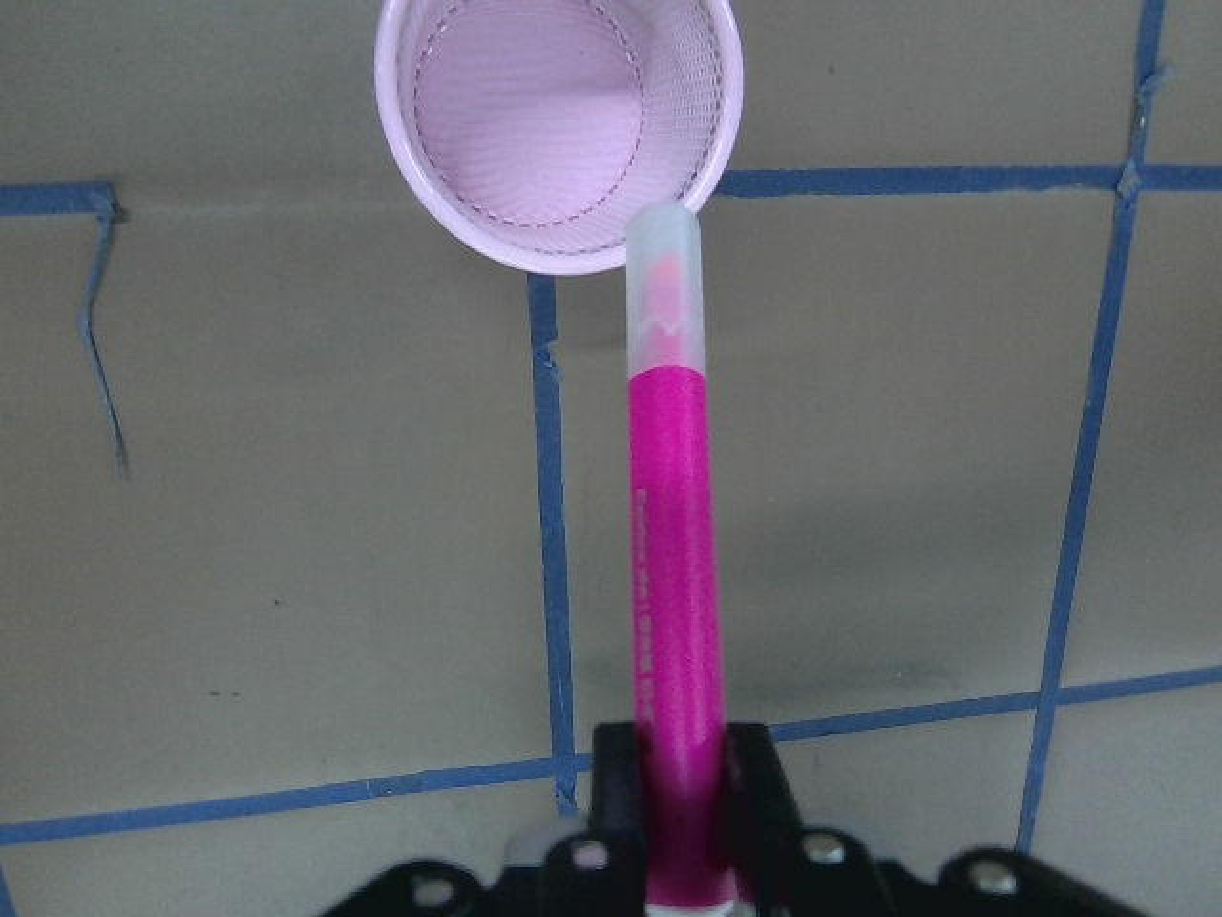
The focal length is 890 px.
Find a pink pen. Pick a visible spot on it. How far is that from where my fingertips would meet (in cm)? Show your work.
Where the fingertips would meet: pixel (680, 778), depth ≈ 16.0 cm
Pink pen: pixel (680, 705), depth ≈ 14.8 cm
Ahead = object depth - fingertip depth = 14.8 - 16.0 = -1.2 cm
Right of the fingertips ≈ -0.1 cm
Down from the fingertips ≈ -1.7 cm
Straight-line distance = √(ahead² + right² + down²) = √((-1.2)² + (-0.1)² + (-1.7)²) = 2.1 cm
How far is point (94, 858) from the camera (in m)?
0.369
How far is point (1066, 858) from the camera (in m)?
0.475
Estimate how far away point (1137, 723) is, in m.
0.452
